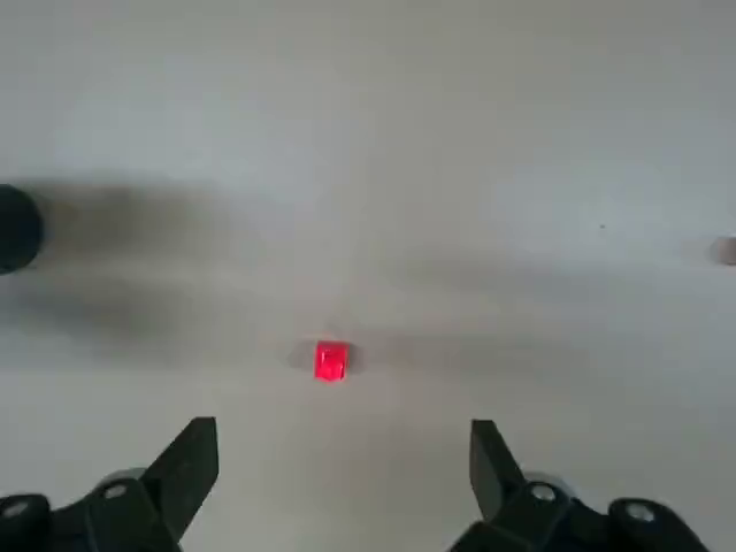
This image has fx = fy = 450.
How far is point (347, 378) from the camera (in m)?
0.500
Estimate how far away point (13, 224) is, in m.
0.425
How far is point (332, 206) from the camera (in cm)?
47.5
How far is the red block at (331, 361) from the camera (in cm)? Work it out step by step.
Real size ~ 3.4 cm
Edges: (315, 361), (347, 361)
Size in pixels = 347 - 315 = 32 px
Distance = focal length * real size / size in pixels = 450 * 3.4 / 32 = 47.8 cm
